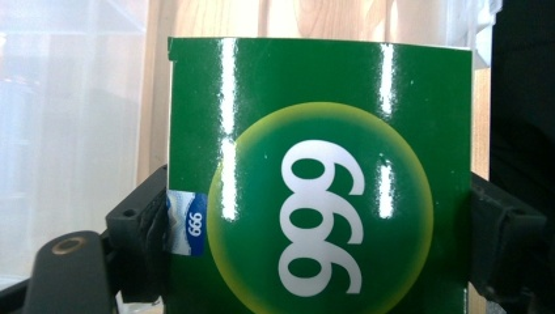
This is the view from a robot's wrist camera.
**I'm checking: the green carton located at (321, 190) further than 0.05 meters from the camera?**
yes

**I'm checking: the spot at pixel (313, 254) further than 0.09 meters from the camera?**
no

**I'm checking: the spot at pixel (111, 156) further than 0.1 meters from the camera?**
yes

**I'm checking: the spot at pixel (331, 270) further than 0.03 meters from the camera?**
yes

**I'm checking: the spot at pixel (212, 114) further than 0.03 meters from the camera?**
yes

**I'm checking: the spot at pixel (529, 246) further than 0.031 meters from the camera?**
yes

